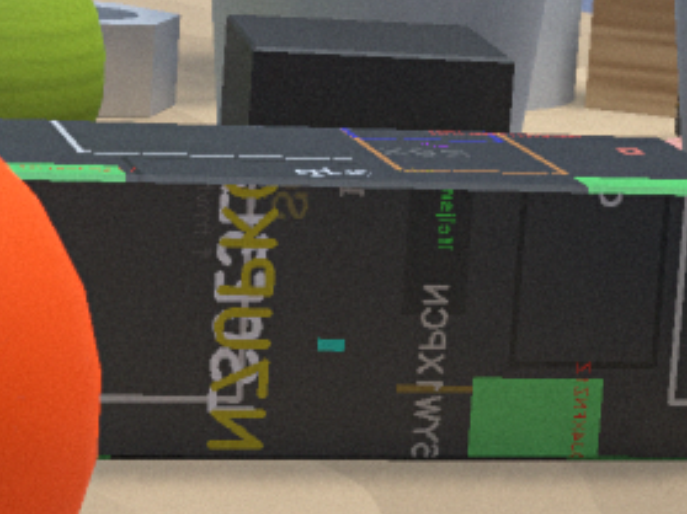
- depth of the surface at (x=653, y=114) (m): 0.74
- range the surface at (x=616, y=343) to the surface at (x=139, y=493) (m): 0.07
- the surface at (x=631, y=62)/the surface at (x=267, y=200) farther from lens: surface at (x=631, y=62)
